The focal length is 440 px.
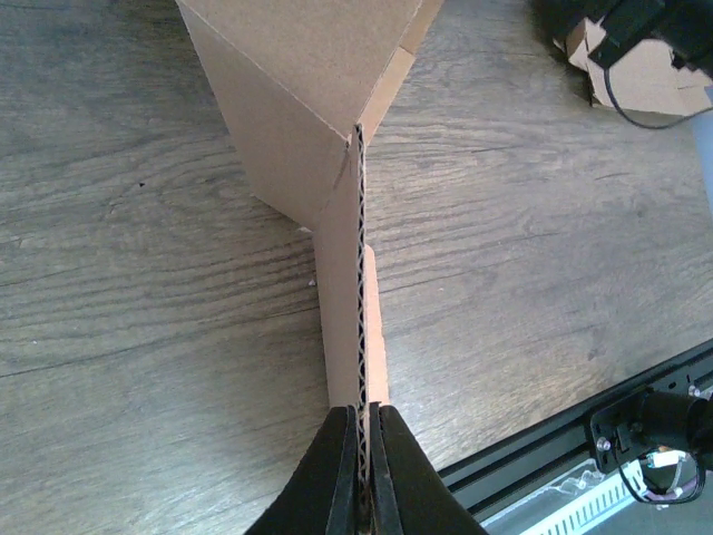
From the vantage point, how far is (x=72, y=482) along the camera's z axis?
0.29m

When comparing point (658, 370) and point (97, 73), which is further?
point (658, 370)

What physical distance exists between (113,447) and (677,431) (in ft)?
1.79

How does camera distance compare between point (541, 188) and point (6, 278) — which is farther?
point (541, 188)

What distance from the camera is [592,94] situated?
540 millimetres

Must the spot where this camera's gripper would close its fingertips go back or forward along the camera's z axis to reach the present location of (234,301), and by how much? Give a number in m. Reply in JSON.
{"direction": "forward", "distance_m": 0.256}

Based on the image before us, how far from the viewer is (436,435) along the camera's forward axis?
1.361ft

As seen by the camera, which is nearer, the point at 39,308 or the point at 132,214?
the point at 39,308

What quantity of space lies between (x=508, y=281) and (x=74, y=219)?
40.1 cm

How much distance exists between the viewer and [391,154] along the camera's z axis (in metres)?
0.42

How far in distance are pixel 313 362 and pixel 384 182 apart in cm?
18.1

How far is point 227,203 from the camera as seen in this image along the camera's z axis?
0.36 m

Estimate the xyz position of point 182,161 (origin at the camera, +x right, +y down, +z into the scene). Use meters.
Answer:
(-0.142, -0.088, 0.345)

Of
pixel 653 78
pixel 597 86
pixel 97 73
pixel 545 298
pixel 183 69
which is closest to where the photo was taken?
pixel 97 73

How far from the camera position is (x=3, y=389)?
0.28m

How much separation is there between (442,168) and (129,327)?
0.32m

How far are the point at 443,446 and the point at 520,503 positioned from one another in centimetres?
11.3

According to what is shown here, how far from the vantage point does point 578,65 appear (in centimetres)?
52.9

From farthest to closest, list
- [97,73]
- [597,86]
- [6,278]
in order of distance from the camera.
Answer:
[597,86], [97,73], [6,278]

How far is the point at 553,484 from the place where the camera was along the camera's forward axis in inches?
18.24

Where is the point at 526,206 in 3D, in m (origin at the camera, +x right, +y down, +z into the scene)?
(0.187, -0.073, 0.491)

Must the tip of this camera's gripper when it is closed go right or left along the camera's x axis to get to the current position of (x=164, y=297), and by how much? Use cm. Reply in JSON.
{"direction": "left", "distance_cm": 15.0}

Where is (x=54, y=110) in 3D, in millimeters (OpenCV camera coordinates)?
(-222, -116, 312)

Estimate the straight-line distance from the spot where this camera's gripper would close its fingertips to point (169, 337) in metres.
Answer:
0.28

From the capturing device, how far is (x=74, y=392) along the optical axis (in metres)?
0.30

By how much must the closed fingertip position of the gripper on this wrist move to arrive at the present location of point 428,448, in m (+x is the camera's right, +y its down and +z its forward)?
(0.063, 0.132, 0.315)

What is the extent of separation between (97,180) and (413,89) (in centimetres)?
30.2
